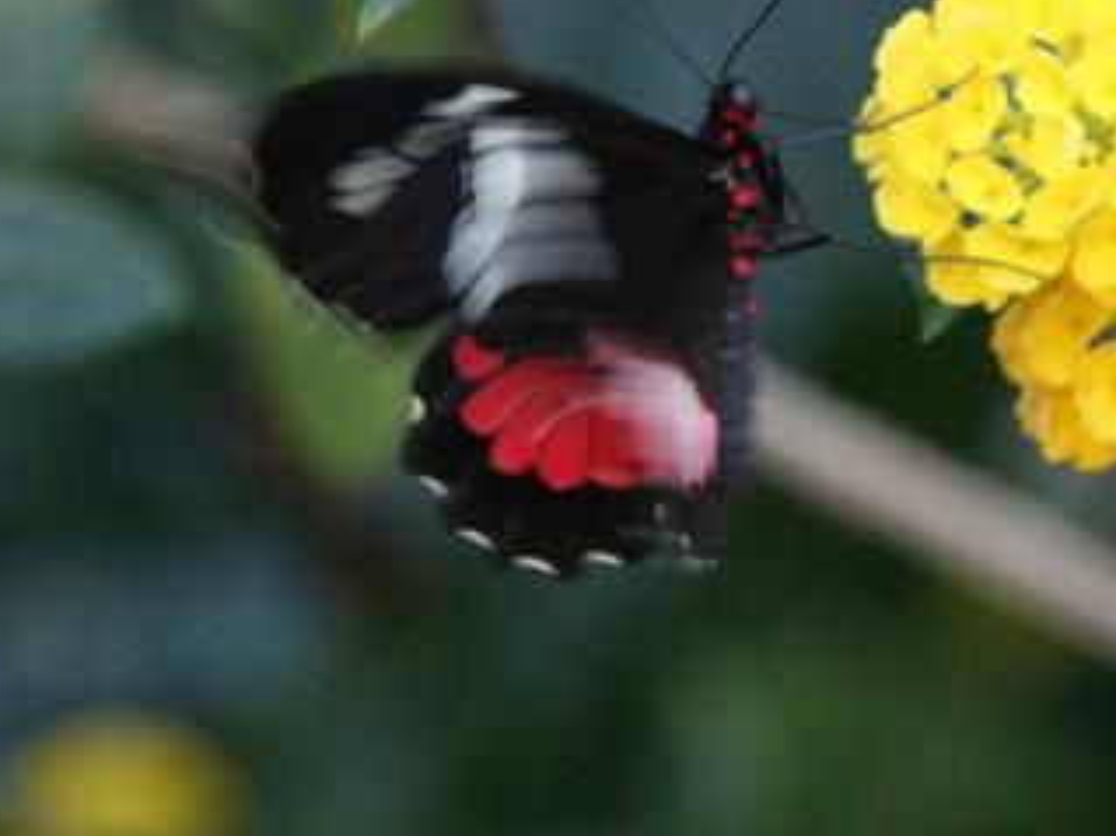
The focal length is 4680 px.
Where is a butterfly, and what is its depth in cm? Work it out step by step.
Position in the image: (547, 292)
Edges: (372, 75), (722, 550)
Span in the image = sqrt((722 - 372)**2 + (550 - 75)**2) = 590 px
Real span ~ 5.0 cm
Distance = focal length * real span / span in the image = 4680 * 5.0 / 590 = 39.7 cm
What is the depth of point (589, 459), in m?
0.40
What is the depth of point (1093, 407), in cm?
36.3
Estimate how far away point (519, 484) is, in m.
0.40
